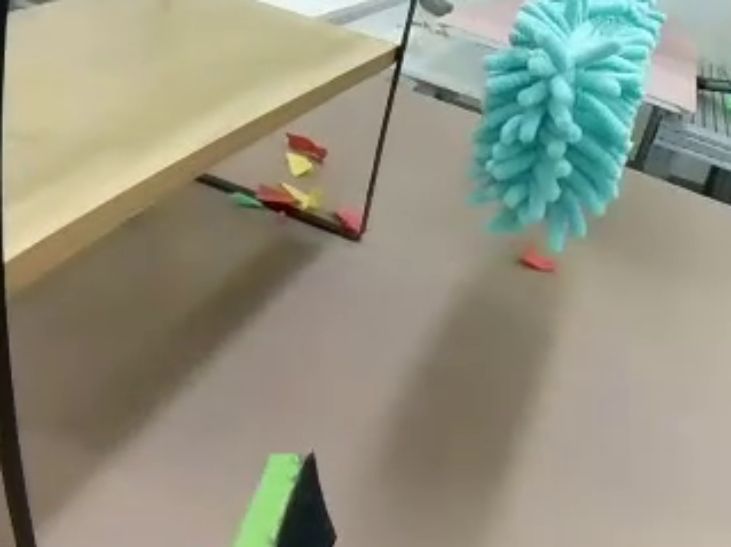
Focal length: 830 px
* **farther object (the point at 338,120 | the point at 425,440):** point at 338,120
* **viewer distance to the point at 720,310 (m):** 0.672
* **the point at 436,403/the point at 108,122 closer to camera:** point at 108,122
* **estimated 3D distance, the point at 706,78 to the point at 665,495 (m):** 1.971
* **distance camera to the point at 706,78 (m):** 2.134
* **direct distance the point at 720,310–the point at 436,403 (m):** 0.321
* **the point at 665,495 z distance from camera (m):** 0.455
